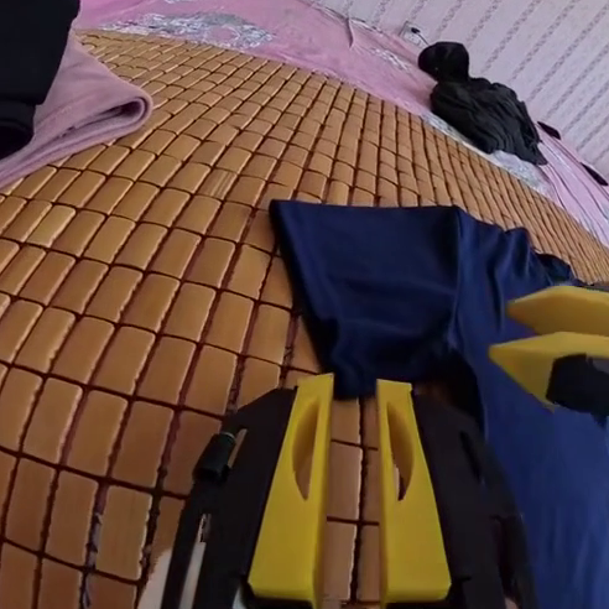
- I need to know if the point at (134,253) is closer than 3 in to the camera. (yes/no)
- no
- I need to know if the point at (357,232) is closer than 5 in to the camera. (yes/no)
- no
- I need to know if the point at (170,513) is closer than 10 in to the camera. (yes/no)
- yes
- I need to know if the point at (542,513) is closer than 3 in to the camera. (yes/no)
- no
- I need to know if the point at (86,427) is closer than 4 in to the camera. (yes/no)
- no
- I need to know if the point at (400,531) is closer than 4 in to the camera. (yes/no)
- yes
